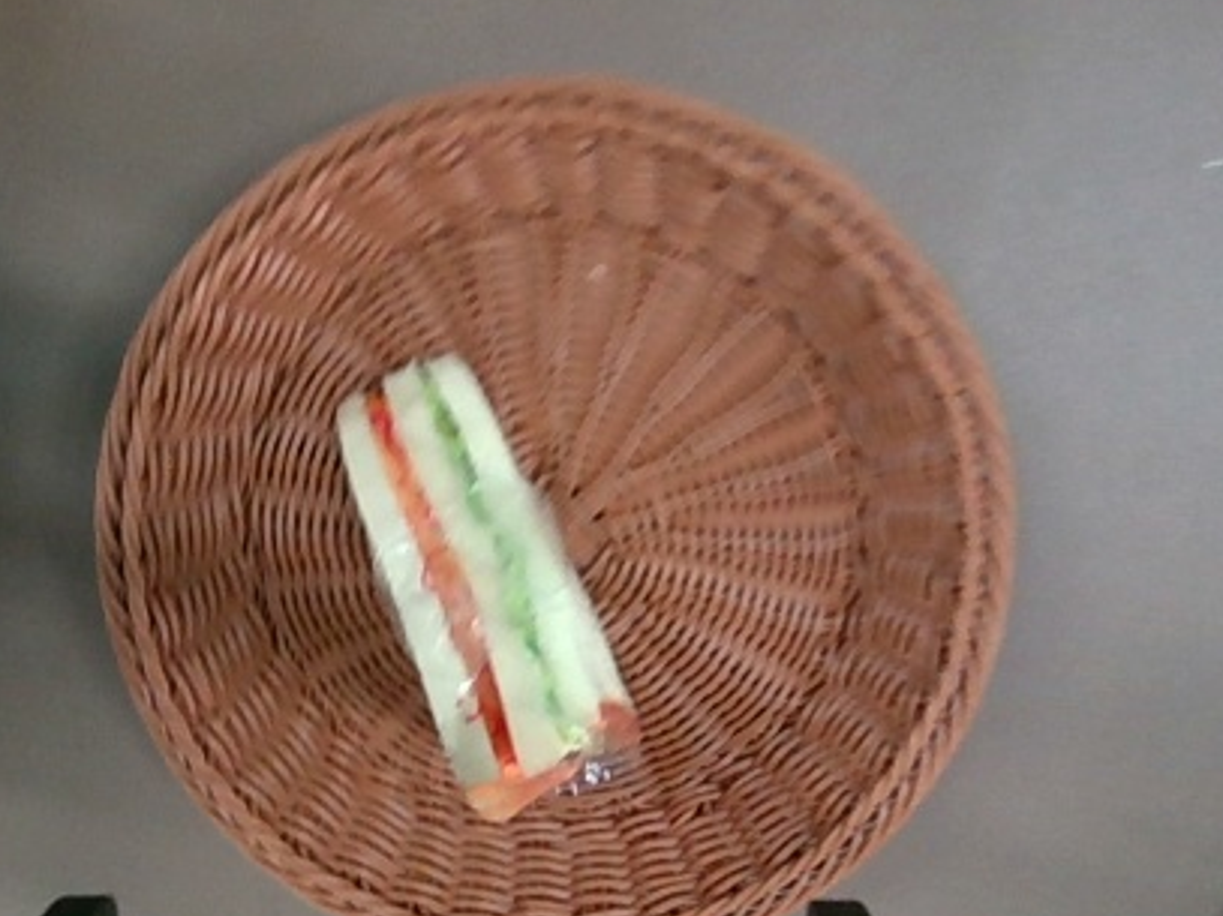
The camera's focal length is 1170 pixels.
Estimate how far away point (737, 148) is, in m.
0.339
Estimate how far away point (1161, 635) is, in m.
0.425
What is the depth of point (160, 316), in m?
0.360
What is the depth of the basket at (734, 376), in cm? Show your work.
Physical span ≈ 29.0 cm
Opposite edges: (97, 524), (1011, 524)
Span in the image = 1011 - 97 = 914 px
Distance from the camera = focal length * physical span / span in the image = 1170 * 29.0 / 914 = 37.1 cm
